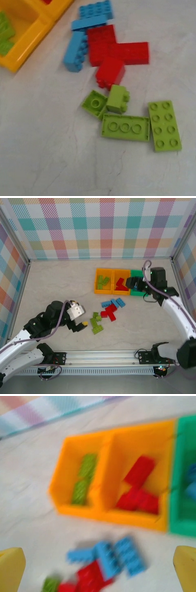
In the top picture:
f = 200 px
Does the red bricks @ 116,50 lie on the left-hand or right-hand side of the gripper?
Should be right.
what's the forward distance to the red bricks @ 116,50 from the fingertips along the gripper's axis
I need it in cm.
23.9 centimeters ahead.
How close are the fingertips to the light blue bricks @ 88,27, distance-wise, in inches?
11.1 inches in a straight line.
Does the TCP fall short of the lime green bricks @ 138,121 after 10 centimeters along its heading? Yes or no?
yes
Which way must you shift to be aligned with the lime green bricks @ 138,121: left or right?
Going by the photo, right.
